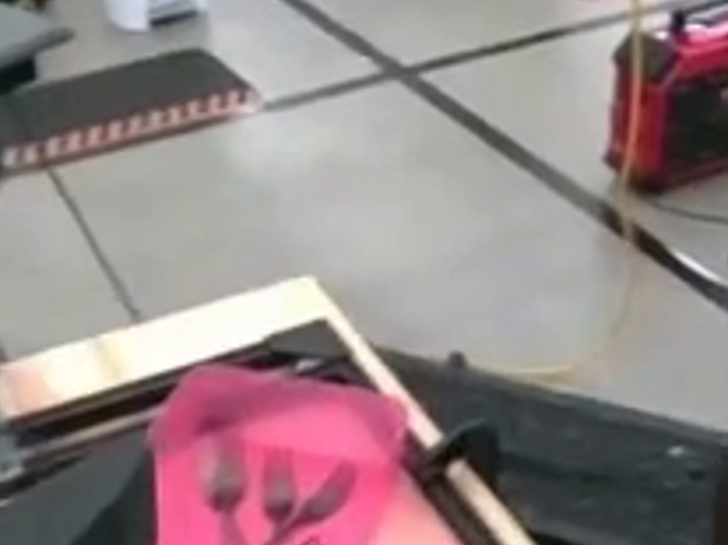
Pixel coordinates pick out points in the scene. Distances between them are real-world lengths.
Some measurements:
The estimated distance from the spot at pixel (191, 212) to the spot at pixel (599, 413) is 6.0 ft.
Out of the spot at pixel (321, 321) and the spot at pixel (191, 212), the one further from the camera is the spot at pixel (191, 212).
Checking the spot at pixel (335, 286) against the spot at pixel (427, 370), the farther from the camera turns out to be the spot at pixel (335, 286).
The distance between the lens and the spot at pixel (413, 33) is 12.9 ft.
